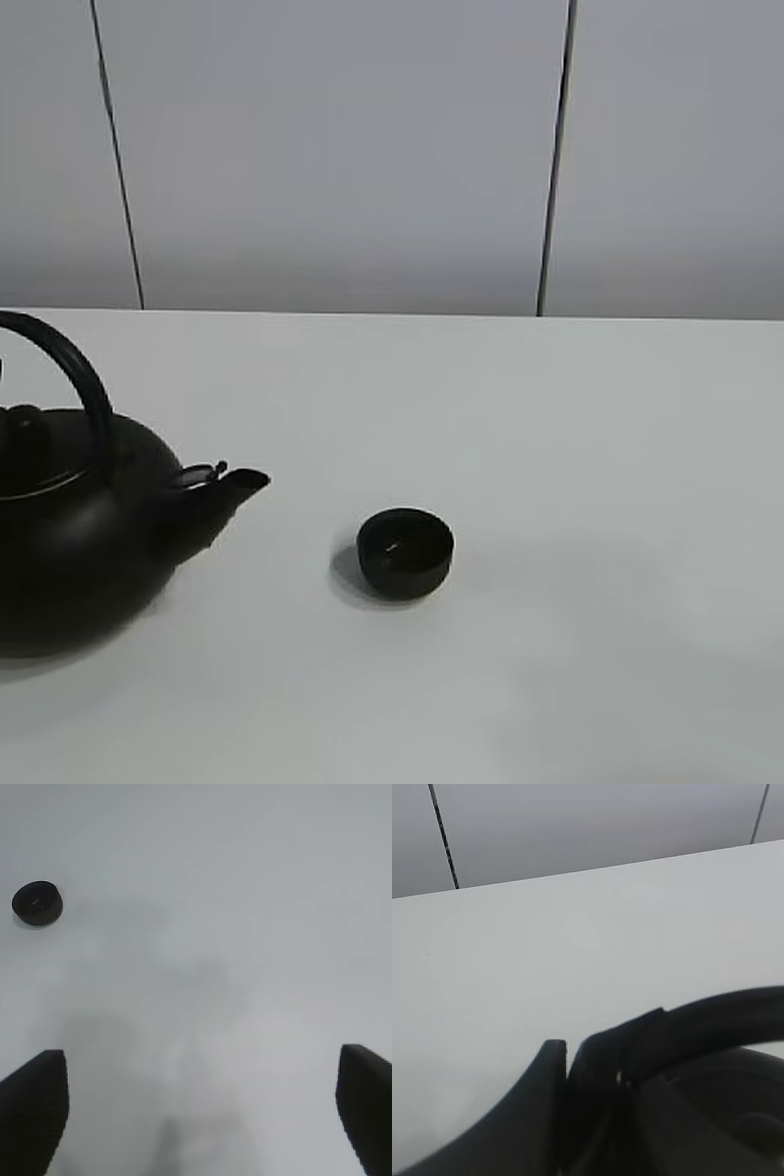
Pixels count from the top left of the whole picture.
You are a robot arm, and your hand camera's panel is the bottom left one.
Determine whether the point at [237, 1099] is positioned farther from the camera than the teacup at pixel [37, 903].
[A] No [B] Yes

A

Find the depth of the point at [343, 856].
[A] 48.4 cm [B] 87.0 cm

A

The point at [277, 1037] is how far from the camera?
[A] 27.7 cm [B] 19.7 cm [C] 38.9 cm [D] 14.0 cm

C

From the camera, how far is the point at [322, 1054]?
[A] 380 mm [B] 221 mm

A

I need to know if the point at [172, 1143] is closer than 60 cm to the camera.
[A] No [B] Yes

B

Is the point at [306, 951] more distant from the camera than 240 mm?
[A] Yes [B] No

A

